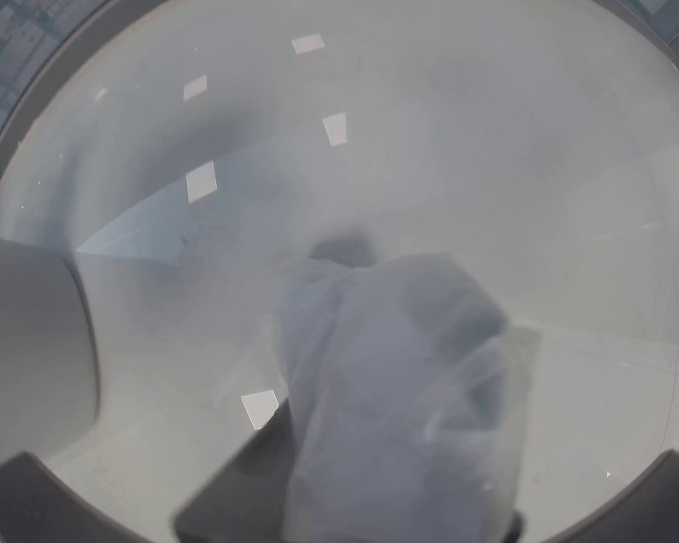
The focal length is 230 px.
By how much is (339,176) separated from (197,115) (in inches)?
4.38

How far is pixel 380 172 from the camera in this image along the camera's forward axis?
0.121m

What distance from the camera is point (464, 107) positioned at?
0.119 meters

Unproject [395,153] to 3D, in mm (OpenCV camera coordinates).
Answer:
(31, -67, 121)

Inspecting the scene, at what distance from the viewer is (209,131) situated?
125 mm

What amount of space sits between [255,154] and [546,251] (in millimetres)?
190

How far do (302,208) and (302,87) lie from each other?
84 millimetres

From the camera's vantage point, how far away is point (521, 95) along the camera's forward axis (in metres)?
0.117

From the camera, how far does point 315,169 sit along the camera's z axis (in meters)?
0.123

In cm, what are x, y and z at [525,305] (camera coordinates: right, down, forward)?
(11.1, 2.0, 11.3)

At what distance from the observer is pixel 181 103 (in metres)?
0.127

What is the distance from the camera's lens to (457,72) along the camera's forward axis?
0.121 m

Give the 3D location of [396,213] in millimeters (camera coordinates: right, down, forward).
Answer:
(30, -31, 119)

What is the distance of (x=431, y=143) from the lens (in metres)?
0.120

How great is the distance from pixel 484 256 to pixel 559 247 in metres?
0.065

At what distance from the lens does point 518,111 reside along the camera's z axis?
4.60 inches

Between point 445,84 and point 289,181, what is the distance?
124mm

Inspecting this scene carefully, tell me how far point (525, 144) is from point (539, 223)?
0.055m
